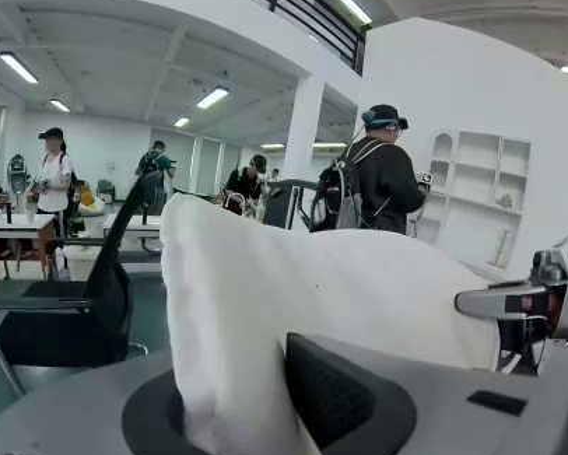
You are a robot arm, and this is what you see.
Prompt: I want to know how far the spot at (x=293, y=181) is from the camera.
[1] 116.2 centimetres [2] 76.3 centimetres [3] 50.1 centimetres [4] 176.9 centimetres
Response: [4]

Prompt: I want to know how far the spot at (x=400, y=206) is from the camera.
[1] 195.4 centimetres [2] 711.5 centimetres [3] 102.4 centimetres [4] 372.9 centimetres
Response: [3]

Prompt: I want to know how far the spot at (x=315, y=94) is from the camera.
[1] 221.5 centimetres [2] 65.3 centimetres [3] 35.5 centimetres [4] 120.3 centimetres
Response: [1]

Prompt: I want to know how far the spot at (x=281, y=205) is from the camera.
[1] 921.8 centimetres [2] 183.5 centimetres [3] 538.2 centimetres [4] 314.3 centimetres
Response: [2]

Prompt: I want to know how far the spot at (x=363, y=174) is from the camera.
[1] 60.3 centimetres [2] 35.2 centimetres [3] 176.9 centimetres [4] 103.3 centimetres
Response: [4]

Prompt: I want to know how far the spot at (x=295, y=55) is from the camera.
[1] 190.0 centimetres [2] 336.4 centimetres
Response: [1]

